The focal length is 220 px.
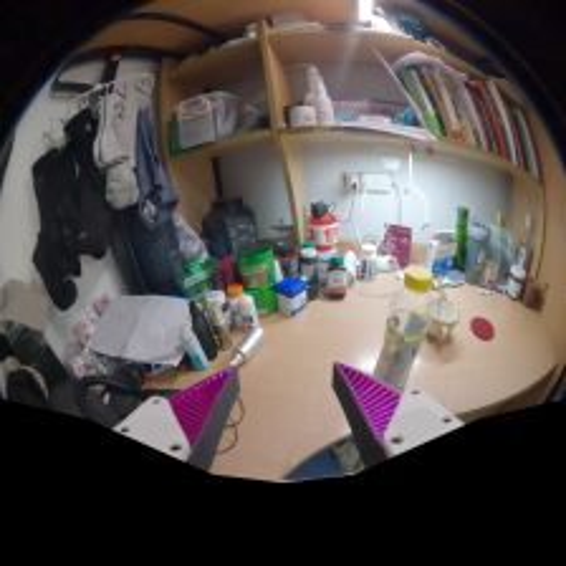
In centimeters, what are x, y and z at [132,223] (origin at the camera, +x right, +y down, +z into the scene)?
(-41.9, -16.0, 48.7)

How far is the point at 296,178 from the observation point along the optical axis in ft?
2.11

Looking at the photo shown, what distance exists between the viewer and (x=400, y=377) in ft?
1.02

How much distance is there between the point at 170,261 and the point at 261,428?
486 mm

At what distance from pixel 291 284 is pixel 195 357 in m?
0.30

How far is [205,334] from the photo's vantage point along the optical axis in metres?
0.44

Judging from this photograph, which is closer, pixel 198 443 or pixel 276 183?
pixel 198 443

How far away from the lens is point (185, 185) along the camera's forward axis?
0.68 m

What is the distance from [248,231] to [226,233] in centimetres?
7.9

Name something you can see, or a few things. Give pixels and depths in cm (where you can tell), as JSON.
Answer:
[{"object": "bookshelf", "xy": [380, 140]}, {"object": "wooden worktop", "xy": [304, 380], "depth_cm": 40.2}]

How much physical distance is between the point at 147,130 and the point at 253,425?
27.71 inches

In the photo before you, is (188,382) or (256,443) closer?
(256,443)

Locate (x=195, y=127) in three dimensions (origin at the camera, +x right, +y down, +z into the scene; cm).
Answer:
(-25.6, -44.6, 48.2)

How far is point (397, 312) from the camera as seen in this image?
0.898ft

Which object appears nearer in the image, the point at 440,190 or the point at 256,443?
the point at 256,443

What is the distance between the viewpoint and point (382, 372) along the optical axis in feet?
1.08

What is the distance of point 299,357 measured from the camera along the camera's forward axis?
456 mm

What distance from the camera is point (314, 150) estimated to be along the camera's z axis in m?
0.80
